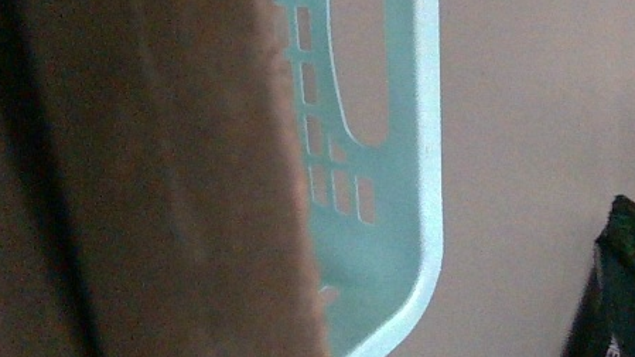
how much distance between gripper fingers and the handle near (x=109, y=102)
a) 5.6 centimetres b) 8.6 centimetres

a

